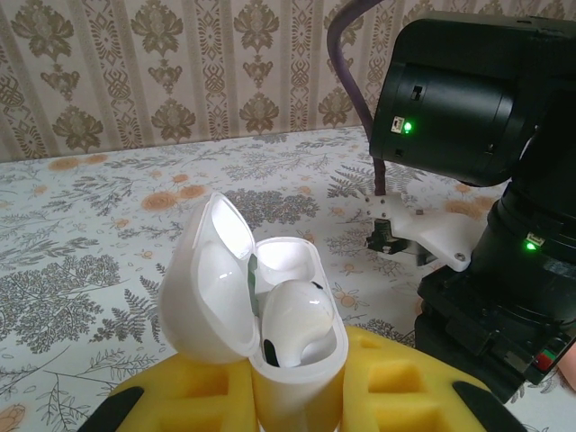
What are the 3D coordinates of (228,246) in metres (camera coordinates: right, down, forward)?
(-0.017, 0.008, 0.096)

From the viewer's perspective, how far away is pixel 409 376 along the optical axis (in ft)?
0.224

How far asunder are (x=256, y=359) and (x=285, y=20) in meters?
0.566

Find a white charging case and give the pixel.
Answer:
[301, 385]

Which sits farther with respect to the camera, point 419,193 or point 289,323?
point 419,193

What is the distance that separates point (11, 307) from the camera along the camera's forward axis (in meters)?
0.294

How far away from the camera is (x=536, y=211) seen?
15.8 cm

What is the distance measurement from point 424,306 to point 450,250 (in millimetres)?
37

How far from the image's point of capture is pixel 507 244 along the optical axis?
17.1cm

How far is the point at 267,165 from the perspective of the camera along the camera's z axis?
50.2 centimetres

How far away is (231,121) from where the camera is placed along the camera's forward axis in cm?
59.9

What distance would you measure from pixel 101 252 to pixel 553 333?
1.205ft

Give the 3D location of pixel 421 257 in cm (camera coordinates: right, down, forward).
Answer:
(8.8, 2.8, 23.6)

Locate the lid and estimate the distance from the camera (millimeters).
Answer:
[207, 270], 72 millimeters

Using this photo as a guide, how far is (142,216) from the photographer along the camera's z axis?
15.75 inches

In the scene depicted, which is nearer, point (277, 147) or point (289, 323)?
point (289, 323)

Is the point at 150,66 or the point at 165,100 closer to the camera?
the point at 150,66

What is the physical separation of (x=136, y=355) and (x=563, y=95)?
0.299m

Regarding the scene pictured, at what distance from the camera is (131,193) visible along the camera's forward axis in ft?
1.436
